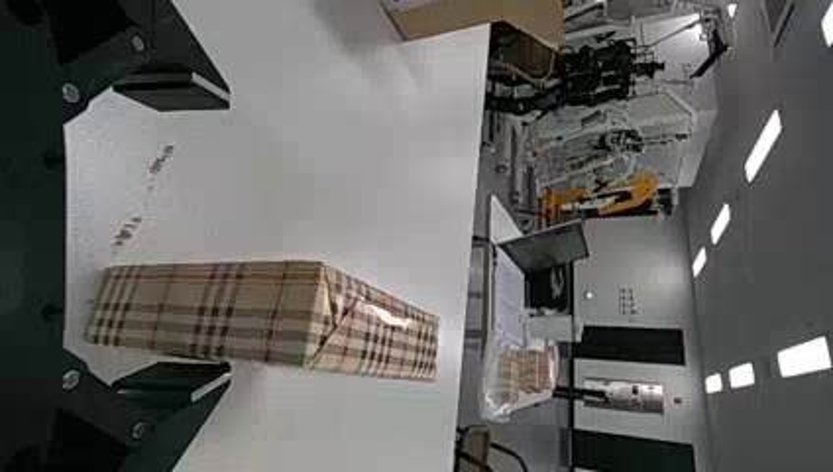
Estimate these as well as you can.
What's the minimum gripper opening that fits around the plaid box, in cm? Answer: 3.1 centimeters
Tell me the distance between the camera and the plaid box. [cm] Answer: 13.7 centimeters
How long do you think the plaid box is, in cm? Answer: 13.9 centimeters
